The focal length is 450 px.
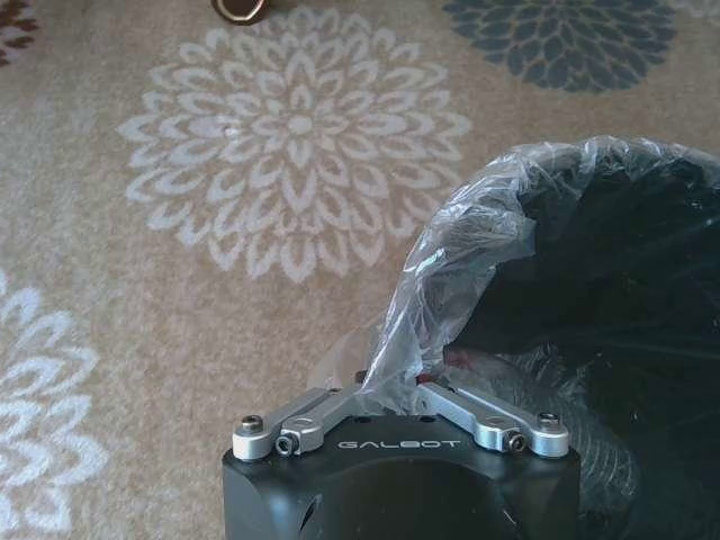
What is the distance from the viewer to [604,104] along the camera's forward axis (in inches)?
25.15

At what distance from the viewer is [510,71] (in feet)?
2.14

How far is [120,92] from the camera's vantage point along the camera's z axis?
23.32 inches

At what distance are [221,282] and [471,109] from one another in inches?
16.23

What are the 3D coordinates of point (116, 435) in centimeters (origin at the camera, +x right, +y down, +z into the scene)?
(-24.3, 15.7, 43.5)

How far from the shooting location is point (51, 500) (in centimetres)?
41.1

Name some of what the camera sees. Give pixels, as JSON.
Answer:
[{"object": "trash bin", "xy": [608, 336]}]

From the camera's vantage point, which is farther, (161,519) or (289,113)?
(289,113)

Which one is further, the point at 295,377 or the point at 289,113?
the point at 289,113

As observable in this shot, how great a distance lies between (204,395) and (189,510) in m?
0.11

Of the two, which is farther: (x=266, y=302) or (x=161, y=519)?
(x=266, y=302)

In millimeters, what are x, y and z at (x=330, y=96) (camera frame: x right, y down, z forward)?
(-44, -250, 612)

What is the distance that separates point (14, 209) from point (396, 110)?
0.49 m

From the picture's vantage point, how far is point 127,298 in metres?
0.49

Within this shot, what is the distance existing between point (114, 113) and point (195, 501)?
1.600 ft

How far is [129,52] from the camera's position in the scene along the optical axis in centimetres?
61.9

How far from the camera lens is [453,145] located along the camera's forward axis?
594mm

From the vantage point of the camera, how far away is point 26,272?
1.612ft
